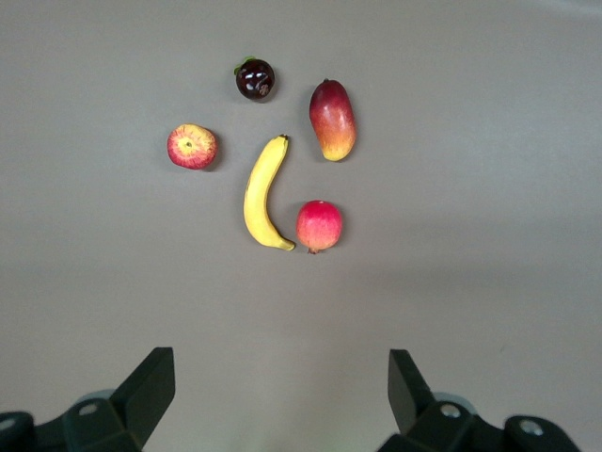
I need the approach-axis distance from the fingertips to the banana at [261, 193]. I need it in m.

0.436

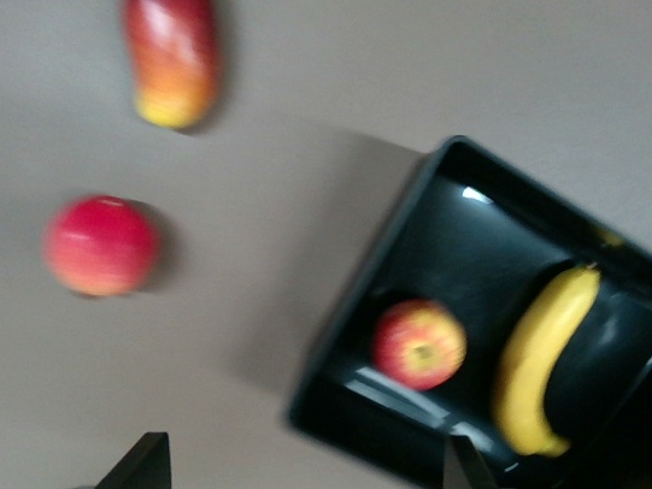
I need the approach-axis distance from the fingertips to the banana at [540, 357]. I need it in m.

0.236

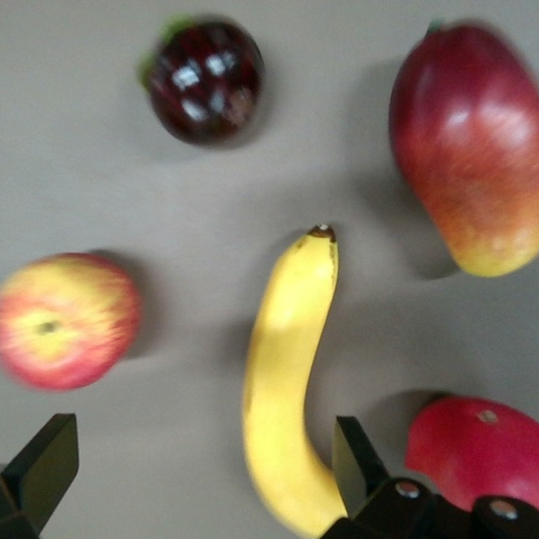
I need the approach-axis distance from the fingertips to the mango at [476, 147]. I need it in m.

0.035

